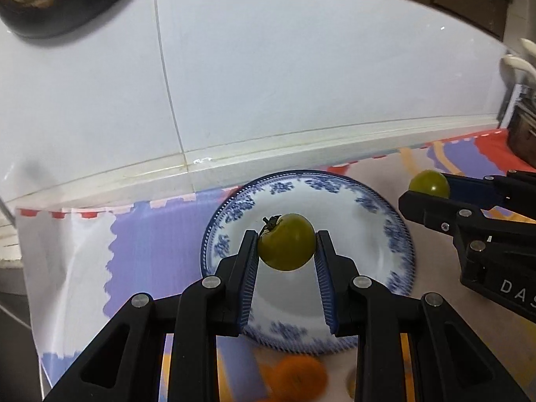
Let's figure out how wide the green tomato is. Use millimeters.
28 mm.
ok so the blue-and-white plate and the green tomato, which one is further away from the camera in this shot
The blue-and-white plate.
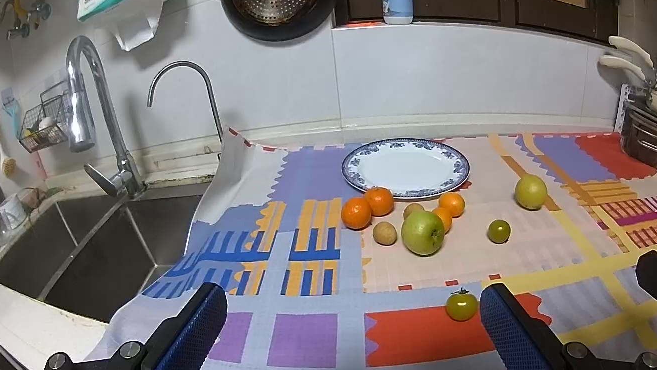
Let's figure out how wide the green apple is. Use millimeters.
50 mm.
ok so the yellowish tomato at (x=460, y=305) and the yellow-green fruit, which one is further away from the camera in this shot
The yellow-green fruit.
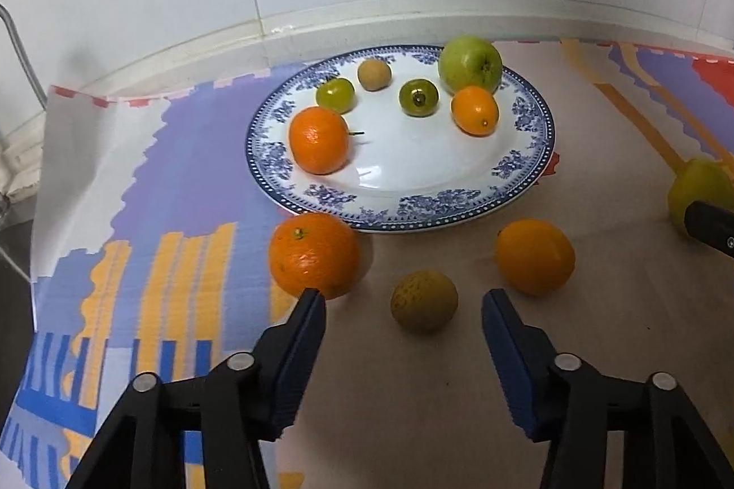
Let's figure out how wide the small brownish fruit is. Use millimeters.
28 mm.
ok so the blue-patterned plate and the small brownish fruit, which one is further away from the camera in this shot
The blue-patterned plate.
